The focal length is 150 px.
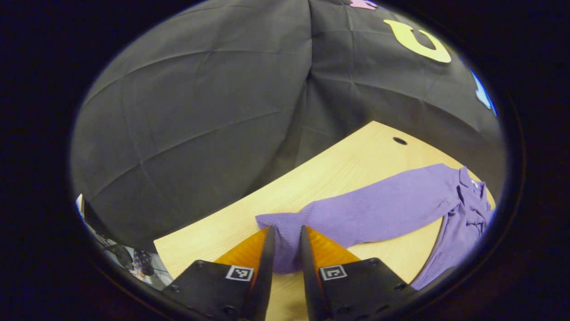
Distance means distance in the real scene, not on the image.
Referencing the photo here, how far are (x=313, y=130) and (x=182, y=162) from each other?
624mm

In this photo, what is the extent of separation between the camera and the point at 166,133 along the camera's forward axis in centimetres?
31.3

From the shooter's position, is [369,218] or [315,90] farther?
[315,90]

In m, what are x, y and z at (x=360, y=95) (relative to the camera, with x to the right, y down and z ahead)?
(0.288, -0.285, 0.456)

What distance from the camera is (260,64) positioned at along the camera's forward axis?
0.41m

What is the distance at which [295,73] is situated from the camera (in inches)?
21.16

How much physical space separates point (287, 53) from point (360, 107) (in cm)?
39.6

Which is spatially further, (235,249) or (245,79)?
(245,79)

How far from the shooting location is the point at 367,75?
1.257ft

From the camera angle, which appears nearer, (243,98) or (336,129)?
(243,98)

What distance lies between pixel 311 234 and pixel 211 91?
0.47 meters

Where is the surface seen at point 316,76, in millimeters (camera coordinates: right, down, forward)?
(143, -442, 562)

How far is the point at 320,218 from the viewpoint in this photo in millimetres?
149

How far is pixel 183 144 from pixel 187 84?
20.7 cm

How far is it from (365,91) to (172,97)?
637mm

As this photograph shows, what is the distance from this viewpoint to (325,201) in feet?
0.57

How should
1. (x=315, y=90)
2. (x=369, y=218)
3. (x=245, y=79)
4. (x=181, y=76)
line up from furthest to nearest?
(x=315, y=90) → (x=245, y=79) → (x=181, y=76) → (x=369, y=218)

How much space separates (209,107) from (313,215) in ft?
1.42

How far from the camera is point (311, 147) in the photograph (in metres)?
0.81

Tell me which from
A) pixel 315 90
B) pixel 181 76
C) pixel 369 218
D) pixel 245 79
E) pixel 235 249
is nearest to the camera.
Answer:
pixel 235 249

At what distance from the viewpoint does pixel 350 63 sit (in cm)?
40.7

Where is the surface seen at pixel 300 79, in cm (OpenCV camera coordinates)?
(6.8, -41.8, 56.8)

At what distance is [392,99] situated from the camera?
1.193 feet
